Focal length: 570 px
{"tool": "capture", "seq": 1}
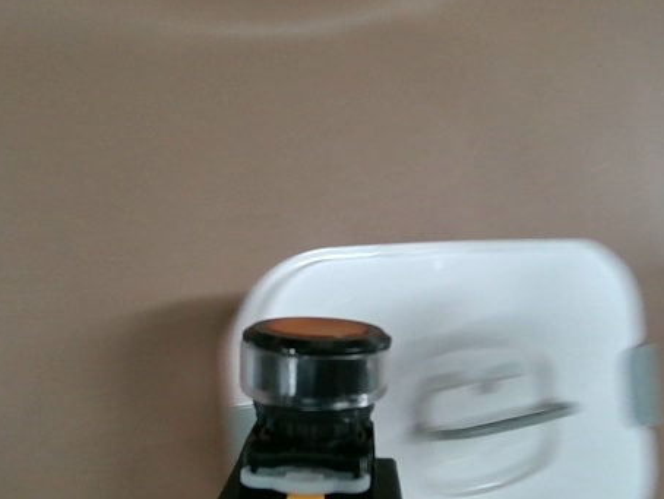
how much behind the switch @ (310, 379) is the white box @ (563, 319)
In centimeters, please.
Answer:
roughly 29.3 cm
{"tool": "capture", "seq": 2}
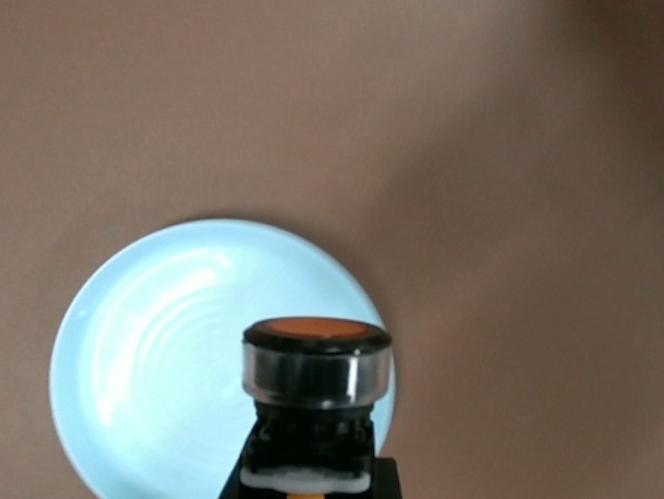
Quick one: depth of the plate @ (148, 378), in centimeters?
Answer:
roughly 31.4 cm
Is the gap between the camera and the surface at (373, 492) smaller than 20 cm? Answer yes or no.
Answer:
yes
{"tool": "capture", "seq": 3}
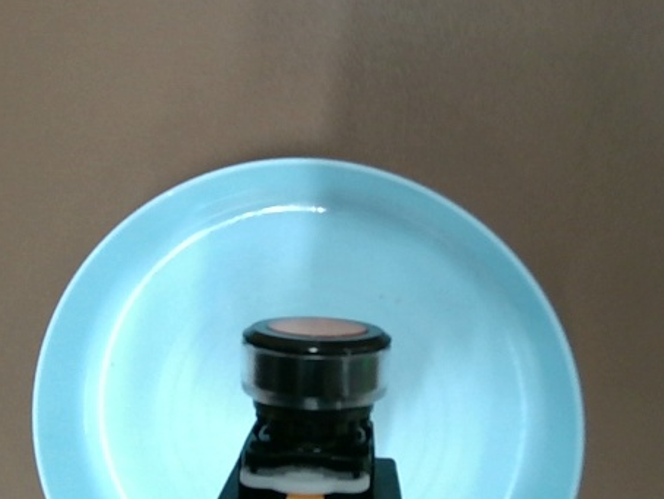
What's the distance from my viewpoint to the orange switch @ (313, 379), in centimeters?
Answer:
roughly 11.8 cm
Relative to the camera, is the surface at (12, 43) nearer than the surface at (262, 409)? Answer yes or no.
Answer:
no
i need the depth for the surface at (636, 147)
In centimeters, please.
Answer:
roughly 19.2 cm
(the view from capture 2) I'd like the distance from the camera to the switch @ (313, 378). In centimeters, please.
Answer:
roughly 11.9 cm
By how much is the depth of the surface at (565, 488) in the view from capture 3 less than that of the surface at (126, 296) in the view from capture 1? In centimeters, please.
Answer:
25.4 cm
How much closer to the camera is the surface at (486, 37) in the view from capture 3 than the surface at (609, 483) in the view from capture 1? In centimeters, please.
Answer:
21.6 cm
